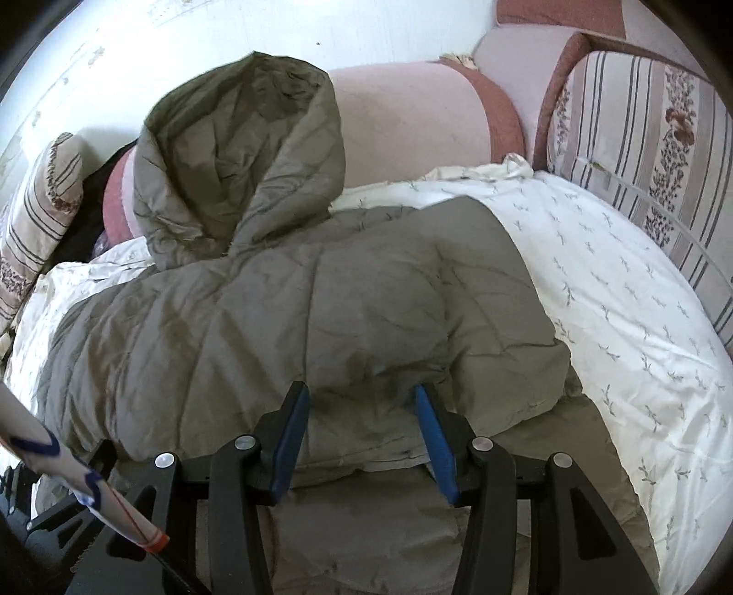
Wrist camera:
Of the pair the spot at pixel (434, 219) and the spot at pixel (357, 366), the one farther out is the spot at pixel (434, 219).
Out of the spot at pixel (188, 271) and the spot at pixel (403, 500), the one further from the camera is the spot at pixel (188, 271).
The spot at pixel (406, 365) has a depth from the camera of 5.0 inches.
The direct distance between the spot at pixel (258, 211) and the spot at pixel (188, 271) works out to 4.5 inches.
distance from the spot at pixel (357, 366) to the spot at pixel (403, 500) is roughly 2.8 inches
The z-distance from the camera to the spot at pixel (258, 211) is 10.8 inches.
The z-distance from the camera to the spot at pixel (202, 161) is 10.3 inches.
